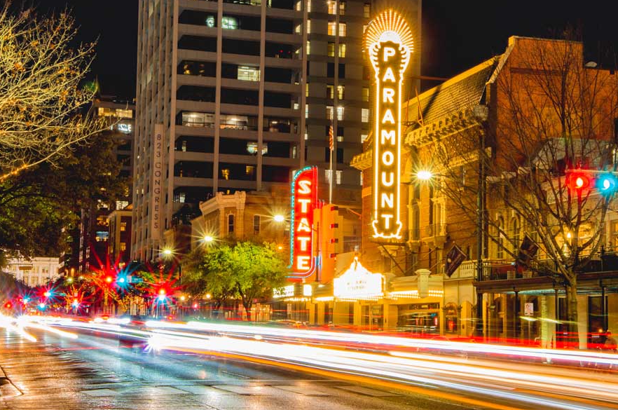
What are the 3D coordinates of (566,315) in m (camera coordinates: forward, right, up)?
(39.89, 11.63, -5.00)

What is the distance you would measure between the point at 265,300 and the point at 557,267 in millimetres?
40769

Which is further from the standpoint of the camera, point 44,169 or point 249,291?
point 249,291

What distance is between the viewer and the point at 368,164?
60460 millimetres

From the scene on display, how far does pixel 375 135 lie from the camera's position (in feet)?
169

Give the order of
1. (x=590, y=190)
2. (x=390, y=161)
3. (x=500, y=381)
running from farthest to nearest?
(x=390, y=161)
(x=590, y=190)
(x=500, y=381)

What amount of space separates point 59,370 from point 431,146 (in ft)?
99.6

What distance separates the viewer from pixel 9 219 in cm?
3499

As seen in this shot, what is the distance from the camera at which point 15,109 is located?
2471cm

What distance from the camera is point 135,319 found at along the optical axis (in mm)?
61074

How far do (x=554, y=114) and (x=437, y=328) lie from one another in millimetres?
13378

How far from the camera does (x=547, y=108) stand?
155 feet

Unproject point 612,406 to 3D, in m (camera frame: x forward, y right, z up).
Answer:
(16.35, 5.62, -3.74)

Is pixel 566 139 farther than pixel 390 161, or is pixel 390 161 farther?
pixel 390 161

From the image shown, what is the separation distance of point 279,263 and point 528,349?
153 feet

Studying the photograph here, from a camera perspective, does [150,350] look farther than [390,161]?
No

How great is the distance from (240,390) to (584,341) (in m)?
22.4

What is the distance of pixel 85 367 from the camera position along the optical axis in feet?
88.4

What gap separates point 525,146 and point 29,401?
23.3 metres

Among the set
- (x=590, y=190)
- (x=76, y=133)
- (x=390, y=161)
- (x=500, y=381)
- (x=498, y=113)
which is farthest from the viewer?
(x=390, y=161)

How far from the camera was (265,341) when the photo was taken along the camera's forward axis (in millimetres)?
38581

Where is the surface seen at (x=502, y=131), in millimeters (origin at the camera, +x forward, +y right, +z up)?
(38095, 8320, 3171)

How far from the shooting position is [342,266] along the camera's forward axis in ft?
211
